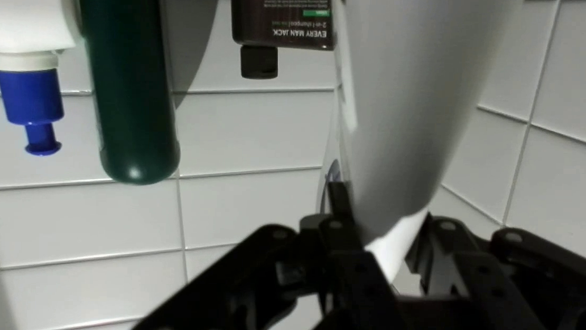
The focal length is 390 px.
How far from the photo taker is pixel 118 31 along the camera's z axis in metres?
0.214

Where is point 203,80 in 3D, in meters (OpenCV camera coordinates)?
(-0.071, -0.067, 0.309)

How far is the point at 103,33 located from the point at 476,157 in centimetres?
25.9

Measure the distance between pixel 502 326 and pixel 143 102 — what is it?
0.695ft

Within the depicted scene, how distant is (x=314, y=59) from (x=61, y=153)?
0.214 metres

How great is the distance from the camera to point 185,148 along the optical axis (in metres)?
0.326

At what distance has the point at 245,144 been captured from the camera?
0.336 metres

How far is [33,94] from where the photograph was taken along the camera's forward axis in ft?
0.732

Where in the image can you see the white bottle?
(412, 84)

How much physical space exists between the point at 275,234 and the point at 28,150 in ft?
0.642

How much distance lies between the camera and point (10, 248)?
1.063 feet

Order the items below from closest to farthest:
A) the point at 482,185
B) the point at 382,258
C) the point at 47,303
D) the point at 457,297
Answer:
the point at 457,297 < the point at 382,258 < the point at 482,185 < the point at 47,303

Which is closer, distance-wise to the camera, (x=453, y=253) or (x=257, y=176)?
(x=453, y=253)

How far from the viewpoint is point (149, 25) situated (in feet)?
0.723

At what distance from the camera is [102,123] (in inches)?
9.10

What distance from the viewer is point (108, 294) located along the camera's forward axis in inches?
14.14

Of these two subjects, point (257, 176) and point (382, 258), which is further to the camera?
point (257, 176)

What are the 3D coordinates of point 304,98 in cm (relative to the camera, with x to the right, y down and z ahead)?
(1.0, -5.7, 33.4)
